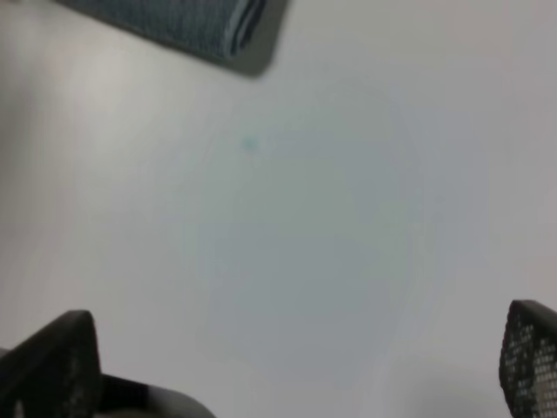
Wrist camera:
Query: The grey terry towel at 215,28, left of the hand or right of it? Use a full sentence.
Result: To reach the grey terry towel at 215,28, the hand has to go left.
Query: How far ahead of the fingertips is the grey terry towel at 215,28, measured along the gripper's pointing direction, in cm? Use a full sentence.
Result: Ignoring sideways offset, the grey terry towel at 215,28 is ahead of the fingertips along the gripper's pointing direction by 22.9 cm.
